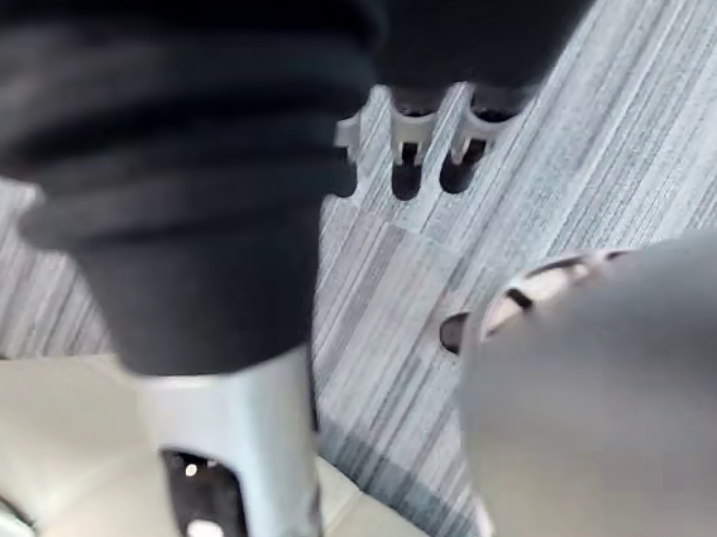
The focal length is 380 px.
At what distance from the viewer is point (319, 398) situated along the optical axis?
2.107 ft

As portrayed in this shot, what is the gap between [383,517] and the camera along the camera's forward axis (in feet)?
1.661

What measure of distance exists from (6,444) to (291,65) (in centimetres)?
43.9

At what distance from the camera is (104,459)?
1.146ft

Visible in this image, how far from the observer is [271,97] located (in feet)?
0.153

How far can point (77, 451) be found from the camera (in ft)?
1.124

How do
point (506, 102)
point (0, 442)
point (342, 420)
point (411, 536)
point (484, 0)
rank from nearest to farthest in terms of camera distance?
1. point (484, 0)
2. point (506, 102)
3. point (0, 442)
4. point (411, 536)
5. point (342, 420)

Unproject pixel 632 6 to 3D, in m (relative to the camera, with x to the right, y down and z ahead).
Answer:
(0.406, -0.388, 0.580)

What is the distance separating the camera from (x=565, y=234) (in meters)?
0.565

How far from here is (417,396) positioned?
0.593m

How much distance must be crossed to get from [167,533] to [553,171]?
0.648m

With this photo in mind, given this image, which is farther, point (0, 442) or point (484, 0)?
point (0, 442)

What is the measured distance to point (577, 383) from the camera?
0.281 feet

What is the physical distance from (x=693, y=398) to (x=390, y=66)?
0.085 m

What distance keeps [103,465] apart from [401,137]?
1.287 ft

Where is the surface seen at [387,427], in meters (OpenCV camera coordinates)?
(0.046, 0.255, 0.600)

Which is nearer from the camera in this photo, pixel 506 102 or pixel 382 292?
pixel 506 102

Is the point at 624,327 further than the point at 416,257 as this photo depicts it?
No

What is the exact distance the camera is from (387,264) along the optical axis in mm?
641

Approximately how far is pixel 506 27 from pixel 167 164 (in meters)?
0.068

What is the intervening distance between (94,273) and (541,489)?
0.096m

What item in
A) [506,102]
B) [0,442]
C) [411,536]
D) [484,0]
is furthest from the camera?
[411,536]

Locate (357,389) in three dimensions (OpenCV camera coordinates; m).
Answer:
(-0.002, 0.202, 0.624)
